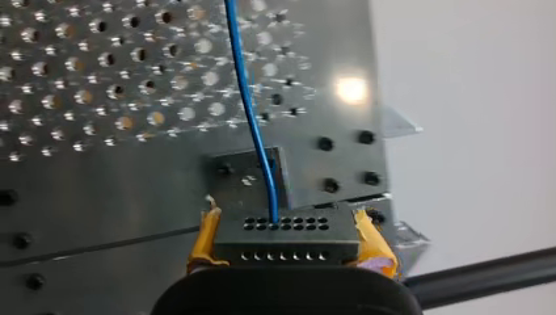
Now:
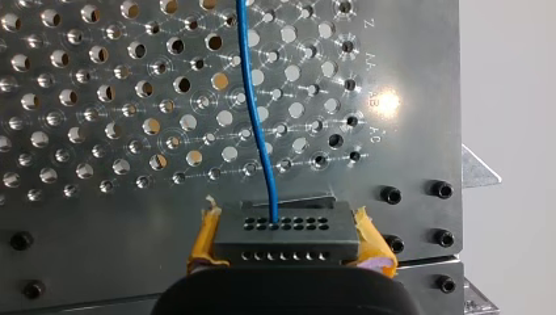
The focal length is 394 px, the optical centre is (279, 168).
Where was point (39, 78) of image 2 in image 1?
[15, 52]
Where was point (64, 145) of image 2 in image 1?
[40, 111]
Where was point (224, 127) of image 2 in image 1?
[180, 90]
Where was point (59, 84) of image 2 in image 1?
[32, 57]
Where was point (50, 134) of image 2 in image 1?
[26, 101]
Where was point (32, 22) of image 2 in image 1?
[6, 5]
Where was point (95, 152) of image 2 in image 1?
[67, 116]
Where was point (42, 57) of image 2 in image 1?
[16, 34]
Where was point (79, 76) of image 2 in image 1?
[49, 50]
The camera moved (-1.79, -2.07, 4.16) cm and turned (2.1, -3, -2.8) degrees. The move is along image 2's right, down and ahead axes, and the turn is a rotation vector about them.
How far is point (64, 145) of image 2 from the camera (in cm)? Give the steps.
In image 1: (40, 111)
Lens distortion: small
Without the rotation = (40, 111) rotated by (-2.1, 3, 2.8) degrees = (71, 116)
Shift in y = 116 − 145 = -29 px
Pixels from centre = 116 − 168 = -52 px
Depth = (focal length × move down − pixels from centre × move ahead) ÷ shift = (394 × (-2.07) − (-52) × 4.16) ÷ (-29) = (-815.58 − (-216.32)) ÷ (-29) = -599.26 ÷ (-29) = 20.7 cm
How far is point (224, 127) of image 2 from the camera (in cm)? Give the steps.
In image 1: (180, 90)
Lens distortion: small
Without the rotation = (180, 90) rotated by (-2.1, 3, 2.8) degrees = (206, 102)
Shift in y = 102 − 127 = -25 px
Pixels from centre = 102 − 168 = -66 px
Depth = (focal length × move down − pixels from centre × move ahead) ÷ shift = (394 × (-2.07) − (-66) × 4.16) ÷ (-25) = (-815.58 − (-274.56)) ÷ (-25) = -541.02 ÷ (-25) = 21.6 cm
